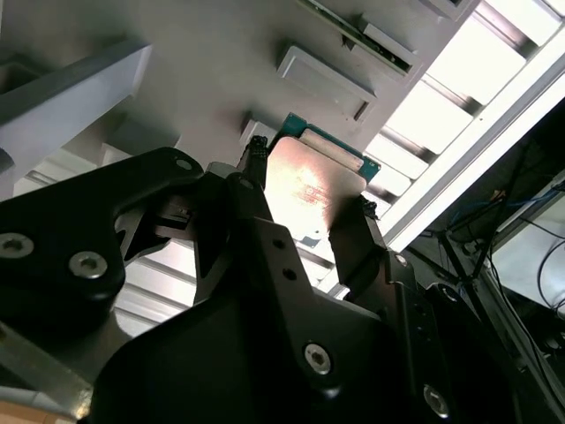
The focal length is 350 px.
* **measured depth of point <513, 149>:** 112.5 cm
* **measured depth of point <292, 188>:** 14.4 cm
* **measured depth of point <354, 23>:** 18.5 cm
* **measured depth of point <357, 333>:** 8.1 cm
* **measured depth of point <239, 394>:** 5.9 cm
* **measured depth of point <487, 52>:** 19.8 cm
